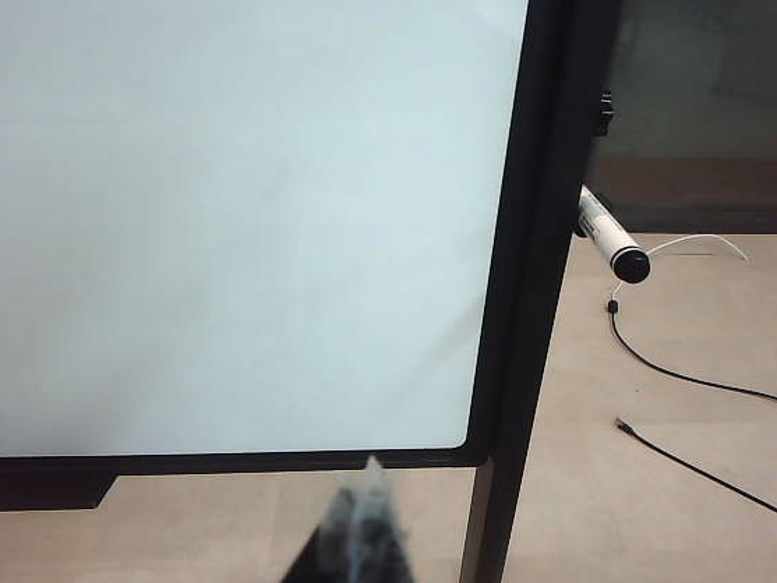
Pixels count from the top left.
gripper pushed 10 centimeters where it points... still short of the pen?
yep
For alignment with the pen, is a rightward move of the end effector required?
yep
